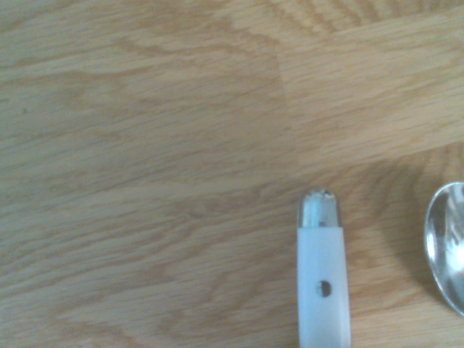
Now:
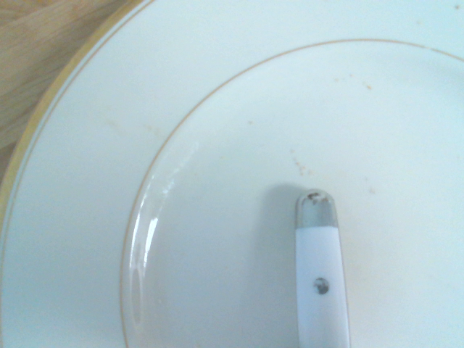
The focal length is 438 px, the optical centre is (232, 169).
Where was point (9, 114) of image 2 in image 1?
out of view
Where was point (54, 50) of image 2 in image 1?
out of view
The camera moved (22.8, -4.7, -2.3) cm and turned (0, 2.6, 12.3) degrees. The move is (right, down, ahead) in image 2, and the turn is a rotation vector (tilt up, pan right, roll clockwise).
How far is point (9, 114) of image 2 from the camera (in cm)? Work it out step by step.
In image 1: out of view, so can't triangulate
Estimated depth ~ 18.9 cm
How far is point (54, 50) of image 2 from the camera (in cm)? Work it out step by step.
In image 1: out of view, so can't triangulate
Estimated depth ~ 19.3 cm
